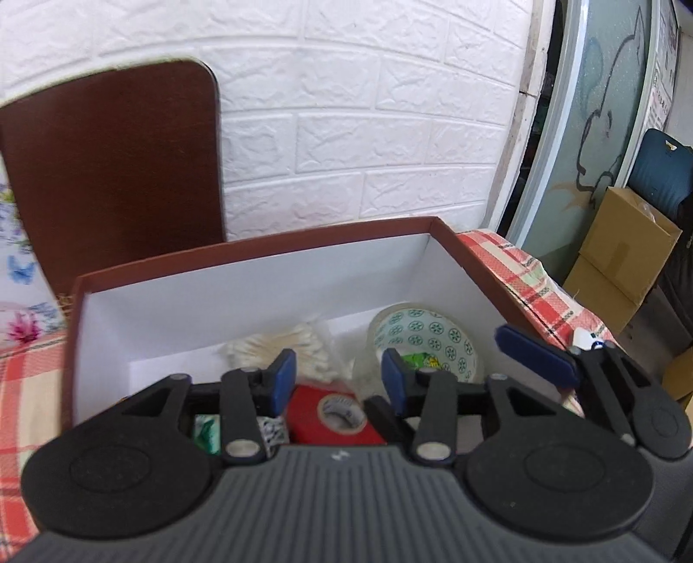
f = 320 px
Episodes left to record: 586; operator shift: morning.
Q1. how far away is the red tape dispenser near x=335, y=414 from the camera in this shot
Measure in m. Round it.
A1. 0.21 metres

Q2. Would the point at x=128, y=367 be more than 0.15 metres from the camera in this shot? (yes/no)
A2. yes

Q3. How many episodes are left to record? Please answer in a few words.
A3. 586 episodes

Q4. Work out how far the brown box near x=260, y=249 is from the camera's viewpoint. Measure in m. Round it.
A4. 0.22 metres

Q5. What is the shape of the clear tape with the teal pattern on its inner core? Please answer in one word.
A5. Round

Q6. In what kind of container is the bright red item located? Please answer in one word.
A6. Box

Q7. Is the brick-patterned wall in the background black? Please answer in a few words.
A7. No, it is white.

